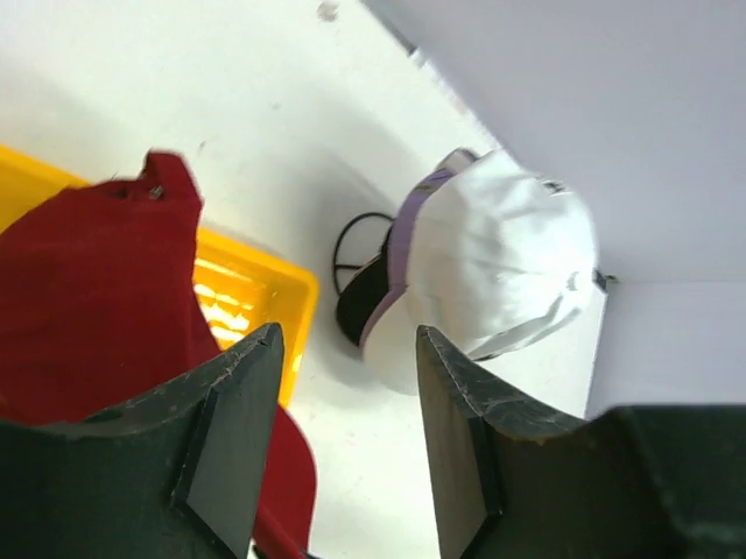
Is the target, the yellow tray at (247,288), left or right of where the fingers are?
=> Left.
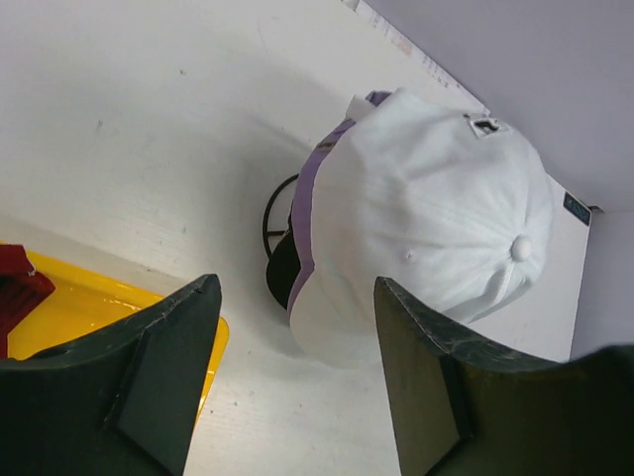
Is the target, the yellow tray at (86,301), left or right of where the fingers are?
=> Left.
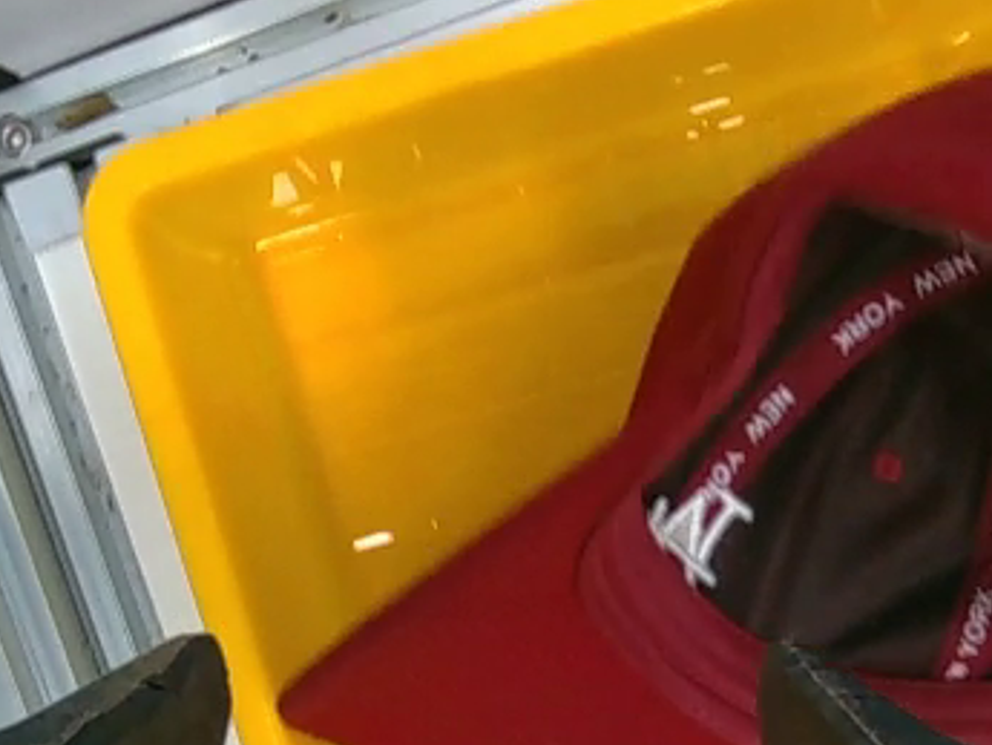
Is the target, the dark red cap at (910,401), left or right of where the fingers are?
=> Right.
